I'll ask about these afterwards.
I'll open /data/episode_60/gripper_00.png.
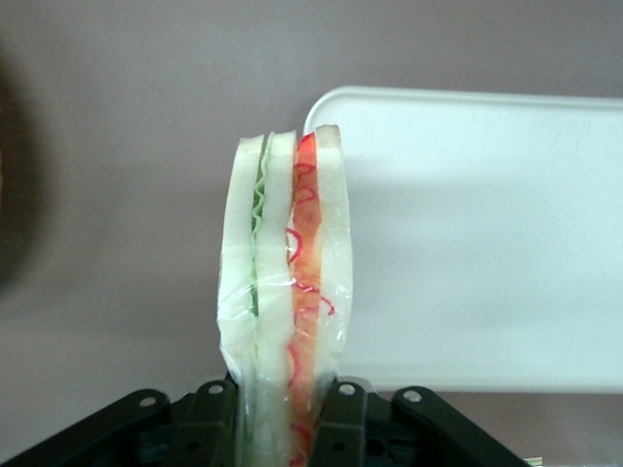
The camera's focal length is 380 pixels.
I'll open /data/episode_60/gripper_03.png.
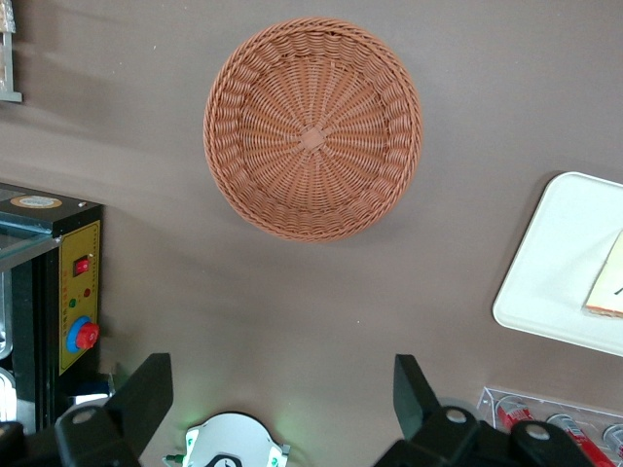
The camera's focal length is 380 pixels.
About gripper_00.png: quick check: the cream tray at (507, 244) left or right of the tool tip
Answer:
Right.
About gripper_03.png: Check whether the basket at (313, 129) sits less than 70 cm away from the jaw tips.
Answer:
Yep.
